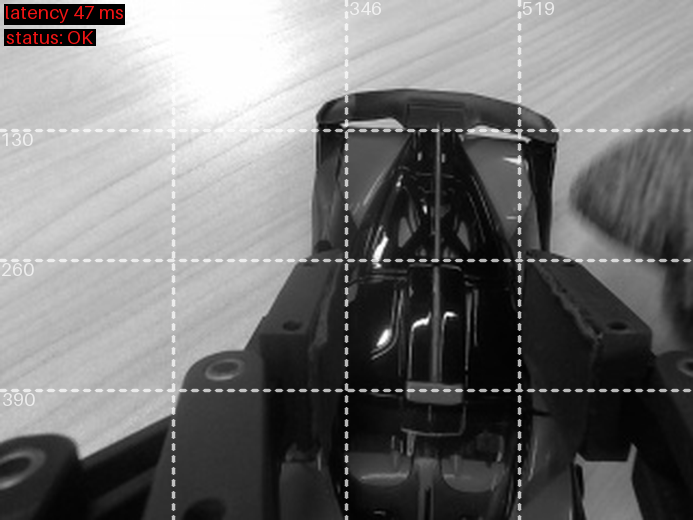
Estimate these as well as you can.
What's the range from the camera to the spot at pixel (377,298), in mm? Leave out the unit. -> 90
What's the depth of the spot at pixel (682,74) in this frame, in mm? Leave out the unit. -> 190
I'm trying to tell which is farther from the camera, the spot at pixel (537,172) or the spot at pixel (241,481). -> spot at pixel (537,172)
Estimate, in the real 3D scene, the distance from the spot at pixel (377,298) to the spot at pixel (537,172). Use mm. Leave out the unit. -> 57
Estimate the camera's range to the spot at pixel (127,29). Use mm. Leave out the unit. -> 203
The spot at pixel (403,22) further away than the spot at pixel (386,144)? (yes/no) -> yes
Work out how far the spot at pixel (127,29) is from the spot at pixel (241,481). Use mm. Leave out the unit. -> 209
